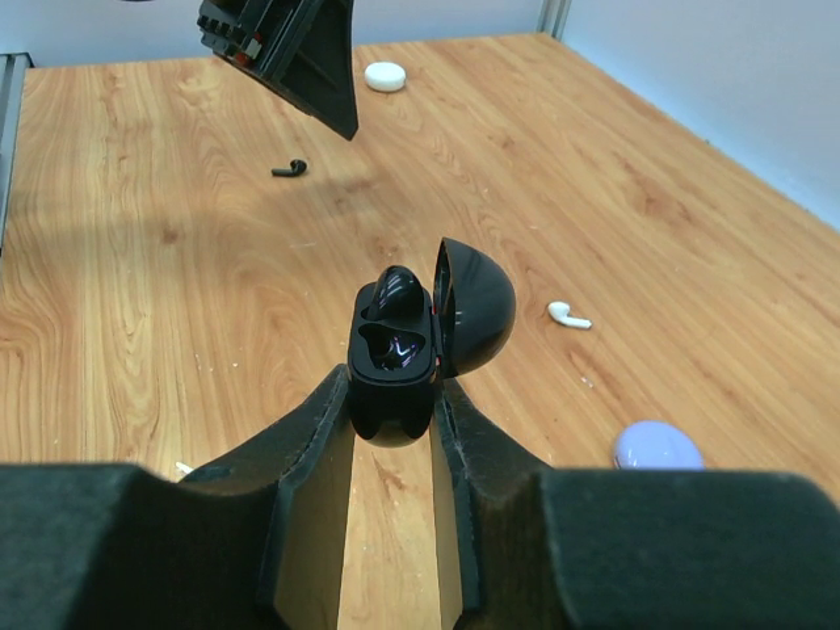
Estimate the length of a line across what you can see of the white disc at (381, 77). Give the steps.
True size ~ 5.0 cm
Edges: (364, 77), (406, 77)
Apparent size = 406 - 364 = 42 px
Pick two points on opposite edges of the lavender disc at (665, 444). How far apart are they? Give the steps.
True size ~ 4.6 cm
Edges: (614, 444), (694, 444)
Apparent size = 694 - 614 = 80 px
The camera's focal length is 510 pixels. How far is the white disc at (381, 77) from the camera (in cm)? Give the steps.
Distance = focal length * true size / apparent size = 510 * 5.0 / 42 = 60.7 cm
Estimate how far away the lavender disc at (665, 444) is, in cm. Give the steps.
Distance = focal length * true size / apparent size = 510 * 4.6 / 80 = 29.3 cm
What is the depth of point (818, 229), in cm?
49.6
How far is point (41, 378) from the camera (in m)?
0.305
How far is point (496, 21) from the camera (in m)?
0.781
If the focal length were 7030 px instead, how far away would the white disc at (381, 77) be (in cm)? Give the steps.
Distance = focal length * true size / apparent size = 7030 * 5.0 / 42 = 836.9 cm
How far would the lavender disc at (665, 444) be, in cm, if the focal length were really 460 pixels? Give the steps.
Distance = focal length * true size / apparent size = 460 * 4.6 / 80 = 26.4 cm
